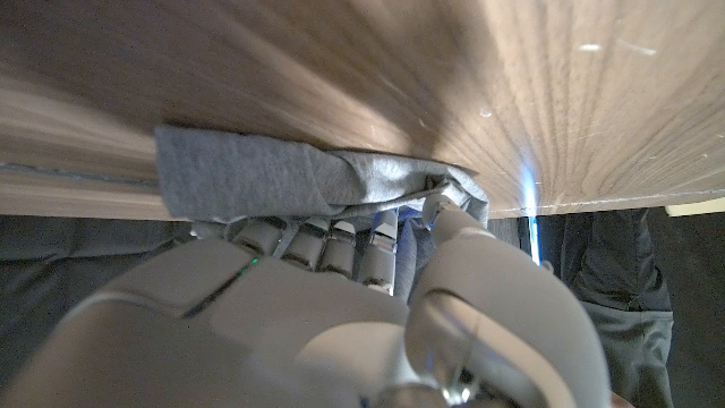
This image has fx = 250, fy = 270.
Point 505,342 appears at a camera distance of 1.9 in.
Point 488,349 is at a depth of 1.9 in.
